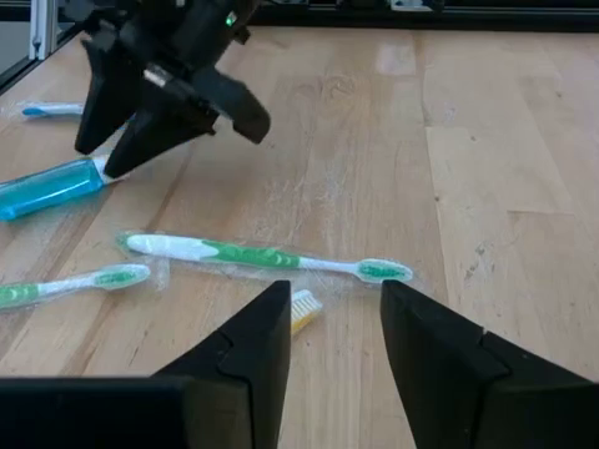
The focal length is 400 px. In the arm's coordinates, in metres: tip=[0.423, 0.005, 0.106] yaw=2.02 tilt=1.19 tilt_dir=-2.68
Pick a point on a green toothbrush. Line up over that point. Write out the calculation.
Green toothbrush: at (271, 257)
Spot straight below the gripper: (327, 438)
Offset right in the image ~ -0.029 m
Offset up in the image ~ 0.098 m
Image right, in the arm's axes = (cos(yaw), sin(yaw)) = (cos(2.02), sin(2.02)) = (-0.434, 0.901)
Image up, in the arm's axes = (-sin(yaw), cos(yaw)) = (-0.901, -0.434)
Move = offset right * image right + offset up * image up = -0.029 * (-0.434, 0.901) + 0.098 * (-0.901, -0.434) = (-0.076, -0.069) m
New position = tip + move = (0.423, 0.005) + (-0.076, -0.069) = (0.347, -0.064) m
Length of the move = sqrt((-0.076)**2 + (-0.069)**2) = 0.103 m
Lined up already (within 0.02 m)? 0.103 >= 0.02, so no
